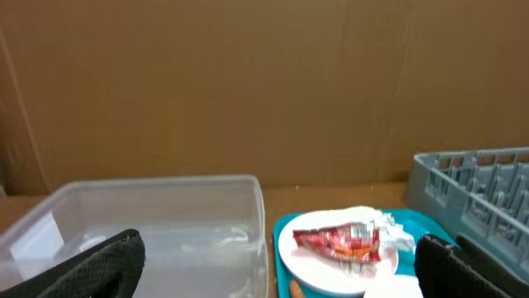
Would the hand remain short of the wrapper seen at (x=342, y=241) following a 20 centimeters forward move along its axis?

yes

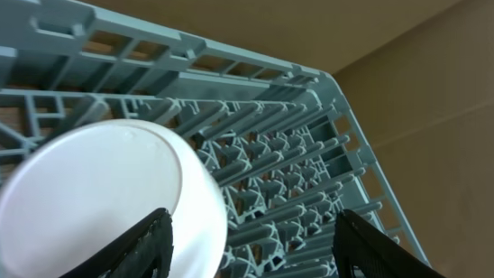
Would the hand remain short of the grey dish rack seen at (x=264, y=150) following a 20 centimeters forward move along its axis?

yes

